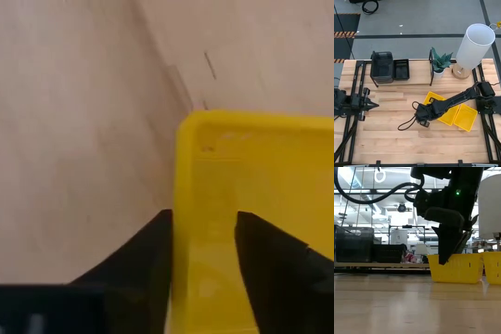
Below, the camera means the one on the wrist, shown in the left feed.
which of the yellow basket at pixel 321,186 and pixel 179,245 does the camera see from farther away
the yellow basket at pixel 321,186
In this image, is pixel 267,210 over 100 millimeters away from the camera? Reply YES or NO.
YES
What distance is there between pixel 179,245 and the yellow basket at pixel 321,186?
98 millimeters
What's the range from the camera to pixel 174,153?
153 millimeters
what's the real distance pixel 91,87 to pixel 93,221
65 millimeters
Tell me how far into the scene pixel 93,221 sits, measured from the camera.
149 millimeters
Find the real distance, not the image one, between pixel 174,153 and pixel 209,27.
67 millimeters
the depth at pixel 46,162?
145 millimeters
